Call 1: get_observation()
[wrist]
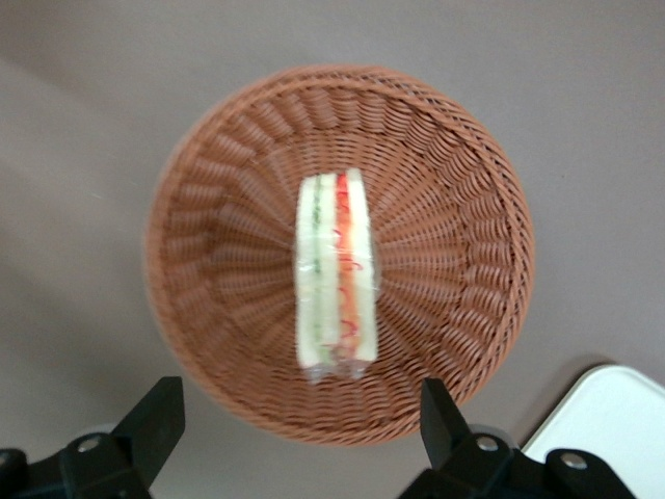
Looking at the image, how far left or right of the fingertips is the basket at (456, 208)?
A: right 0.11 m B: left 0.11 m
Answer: A
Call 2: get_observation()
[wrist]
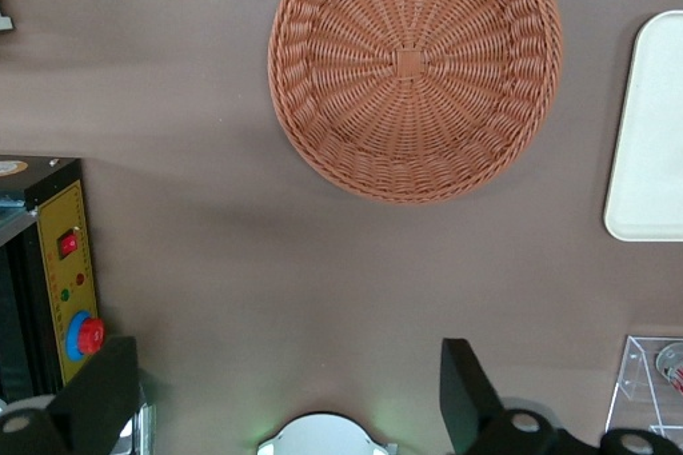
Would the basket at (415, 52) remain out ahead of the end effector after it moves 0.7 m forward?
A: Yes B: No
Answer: B
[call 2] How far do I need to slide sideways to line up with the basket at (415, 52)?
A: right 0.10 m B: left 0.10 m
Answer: A
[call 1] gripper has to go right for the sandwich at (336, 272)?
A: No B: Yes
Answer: B
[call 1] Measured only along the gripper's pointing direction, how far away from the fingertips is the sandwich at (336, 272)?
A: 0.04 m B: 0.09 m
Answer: B
